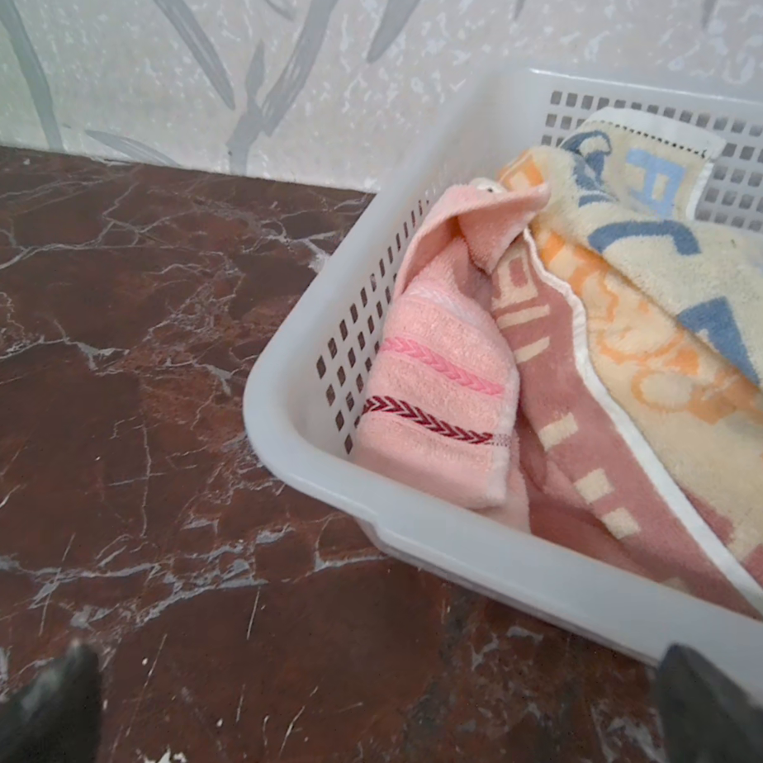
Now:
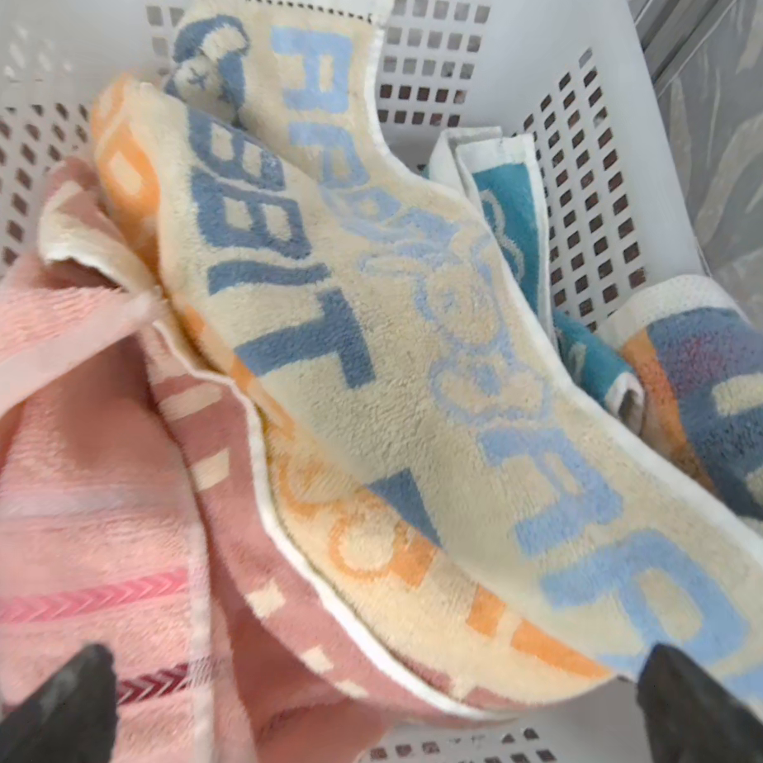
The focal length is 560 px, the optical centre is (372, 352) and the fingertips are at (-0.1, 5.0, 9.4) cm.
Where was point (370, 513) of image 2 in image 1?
[671, 372]
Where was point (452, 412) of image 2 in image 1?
out of view
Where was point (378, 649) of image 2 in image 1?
[662, 474]
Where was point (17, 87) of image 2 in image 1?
[452, 163]
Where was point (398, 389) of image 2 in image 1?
[721, 257]
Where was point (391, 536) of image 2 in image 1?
[690, 387]
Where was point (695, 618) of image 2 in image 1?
out of view
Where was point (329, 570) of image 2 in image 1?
[627, 401]
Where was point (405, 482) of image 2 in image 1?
[720, 312]
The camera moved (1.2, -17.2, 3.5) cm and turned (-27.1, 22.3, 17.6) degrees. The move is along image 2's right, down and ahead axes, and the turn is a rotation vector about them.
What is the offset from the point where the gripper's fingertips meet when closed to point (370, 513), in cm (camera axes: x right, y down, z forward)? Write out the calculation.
Same point in image 1: (671, 372)
Lens distortion: small
With the camera's turn undone = (671, 372) rotated by (27.1, -22.3, -17.6) degrees = (399, 43)
Parallax in y = 43 - 513 = -470 px
Pixels from centre = 43 - 352 = -309 px
Depth = (focal length * move down - pixels from centre * move ahead) / parallax = (560 * (-17.2) - (-309) * 3.5) / (-470) = (-9632 - (-1081.5)) / (-470) = -8550.5 / (-470) = 18.2 cm
Right of the camera ~ -0.1 cm
Down from the camera ~ 4.9 cm
Offset = (right, down, depth) - fingertips = (-0.1, 4.9, 18.2) - (-0.1, 5.0, 9.4) = (0.0, -0.1, 8.8) cm
Between the fingers? no
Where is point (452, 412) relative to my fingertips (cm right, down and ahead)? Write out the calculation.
Same point in image 1: out of view, so can't triangulate
Depth by eye ~ 17.1 cm
Right of the camera = (x - centre x) * depth / focal length = (452 - 372) * 17.1 / 560 = 2.4 cm
Down from the camera = (y - centre y) * depth / focal length = (412 - 352) * 17.1 / 560 = 1.8 cm
Offset = (right, down, depth) - fingertips = (2.4, 1.8, 17.1) - (-0.1, 5.0, 9.4) = (2.5, -3.2, 7.7) cm
Between the fingers? no
